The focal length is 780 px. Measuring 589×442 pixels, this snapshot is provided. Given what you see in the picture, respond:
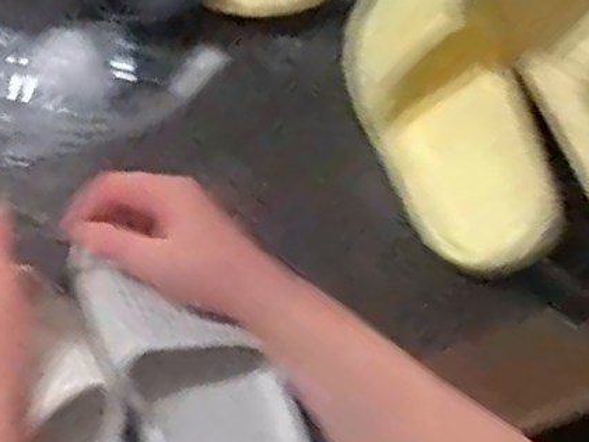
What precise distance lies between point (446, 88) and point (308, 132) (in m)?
0.097

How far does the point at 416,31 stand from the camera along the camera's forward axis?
595 millimetres

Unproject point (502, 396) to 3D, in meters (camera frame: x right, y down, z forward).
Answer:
(0.135, 0.123, 0.596)

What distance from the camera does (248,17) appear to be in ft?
2.215

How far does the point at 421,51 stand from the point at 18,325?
1.111 ft

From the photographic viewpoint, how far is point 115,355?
1.477 ft

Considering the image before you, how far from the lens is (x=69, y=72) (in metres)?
0.604

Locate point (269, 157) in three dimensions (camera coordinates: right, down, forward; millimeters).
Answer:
(-24, -48, 625)

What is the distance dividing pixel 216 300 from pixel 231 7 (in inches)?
11.81

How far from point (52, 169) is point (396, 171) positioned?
0.251 meters

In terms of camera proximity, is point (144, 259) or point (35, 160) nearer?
point (144, 259)

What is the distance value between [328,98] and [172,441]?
1.023 ft

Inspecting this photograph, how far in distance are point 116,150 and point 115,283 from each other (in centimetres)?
15.6

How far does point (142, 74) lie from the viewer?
0.630m

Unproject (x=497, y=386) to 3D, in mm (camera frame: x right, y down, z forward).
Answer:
(132, 117, 597)

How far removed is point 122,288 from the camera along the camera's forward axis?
0.474m

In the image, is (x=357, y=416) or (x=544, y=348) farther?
(x=544, y=348)

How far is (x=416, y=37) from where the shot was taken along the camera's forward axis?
597 mm

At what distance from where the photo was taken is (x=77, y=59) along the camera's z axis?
60.9 cm

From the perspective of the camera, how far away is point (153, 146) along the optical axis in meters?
0.612
